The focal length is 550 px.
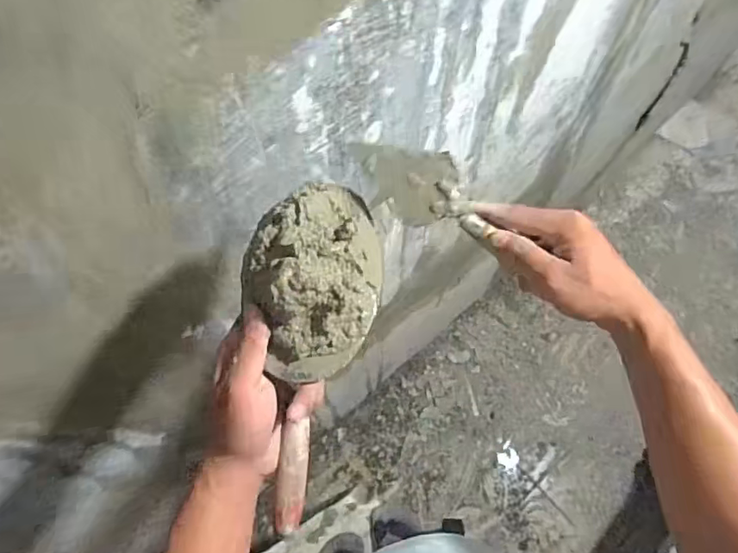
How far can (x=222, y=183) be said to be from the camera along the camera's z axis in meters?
0.537

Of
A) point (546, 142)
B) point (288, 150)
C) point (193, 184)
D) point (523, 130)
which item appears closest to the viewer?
point (193, 184)

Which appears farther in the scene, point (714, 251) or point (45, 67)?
point (714, 251)

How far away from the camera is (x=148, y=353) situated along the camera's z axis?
0.695 metres

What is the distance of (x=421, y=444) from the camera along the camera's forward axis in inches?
72.67

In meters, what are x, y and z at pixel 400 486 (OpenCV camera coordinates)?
(0.106, 0.702, 1.808)

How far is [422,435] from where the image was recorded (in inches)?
72.93

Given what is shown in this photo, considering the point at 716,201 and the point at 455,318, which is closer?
the point at 455,318

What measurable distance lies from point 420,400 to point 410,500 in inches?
12.81

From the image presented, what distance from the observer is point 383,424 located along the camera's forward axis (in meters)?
1.879

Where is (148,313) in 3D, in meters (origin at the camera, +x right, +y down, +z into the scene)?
(-0.255, 0.044, 0.643)

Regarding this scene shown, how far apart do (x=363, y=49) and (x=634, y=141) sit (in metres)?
1.868

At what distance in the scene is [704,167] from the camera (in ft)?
7.220

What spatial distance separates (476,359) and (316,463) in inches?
25.96

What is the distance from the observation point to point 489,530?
5.645 ft

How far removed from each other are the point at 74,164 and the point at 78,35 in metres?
0.100

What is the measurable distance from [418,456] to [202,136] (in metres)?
1.569

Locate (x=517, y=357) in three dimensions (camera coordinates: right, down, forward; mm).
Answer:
(534, 290, 1935)

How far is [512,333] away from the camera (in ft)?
6.422

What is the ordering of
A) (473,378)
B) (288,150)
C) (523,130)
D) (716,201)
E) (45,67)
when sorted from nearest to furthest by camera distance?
1. (45,67)
2. (288,150)
3. (523,130)
4. (473,378)
5. (716,201)

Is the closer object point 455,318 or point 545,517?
point 545,517

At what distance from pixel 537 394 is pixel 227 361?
1.664 m

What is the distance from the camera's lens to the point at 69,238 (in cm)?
46.0
